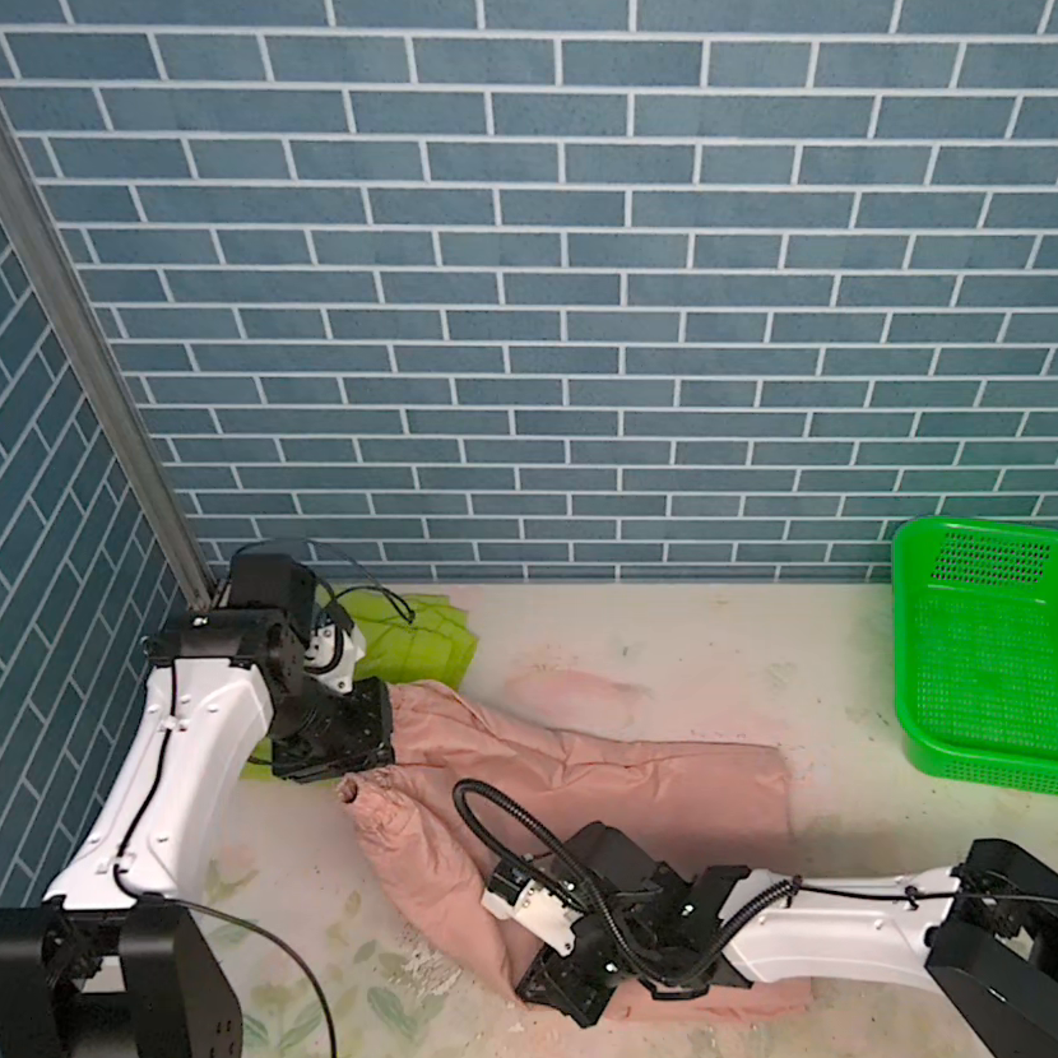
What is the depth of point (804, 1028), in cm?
87.4
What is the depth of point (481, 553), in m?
1.262
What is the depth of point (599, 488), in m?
1.173
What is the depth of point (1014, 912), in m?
0.557
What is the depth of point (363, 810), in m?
0.762
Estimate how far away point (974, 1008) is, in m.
0.499
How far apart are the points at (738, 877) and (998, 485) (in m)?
0.738
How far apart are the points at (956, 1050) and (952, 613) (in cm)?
57.1
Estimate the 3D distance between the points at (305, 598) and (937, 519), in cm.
81.8
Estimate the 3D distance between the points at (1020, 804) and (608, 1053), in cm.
52.6
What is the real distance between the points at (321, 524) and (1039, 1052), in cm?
102.3
